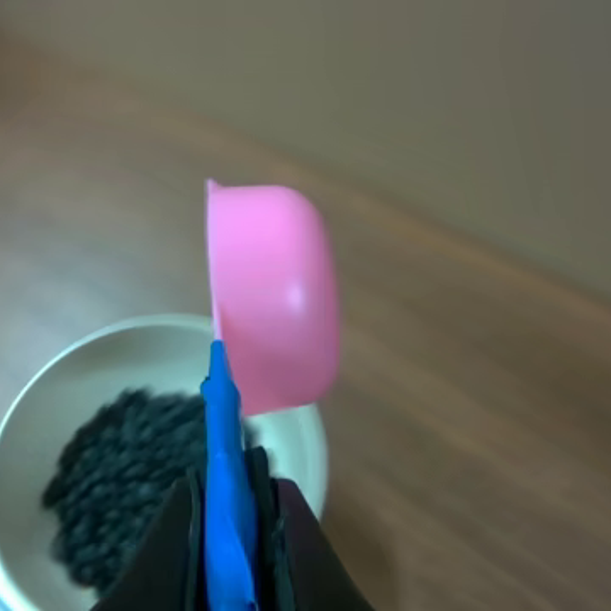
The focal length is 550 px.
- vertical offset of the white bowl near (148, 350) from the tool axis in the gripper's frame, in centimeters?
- down by 9.5 centimeters
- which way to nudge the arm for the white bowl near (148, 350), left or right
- left
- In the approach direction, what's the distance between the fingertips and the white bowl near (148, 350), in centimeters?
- 22.4 centimeters
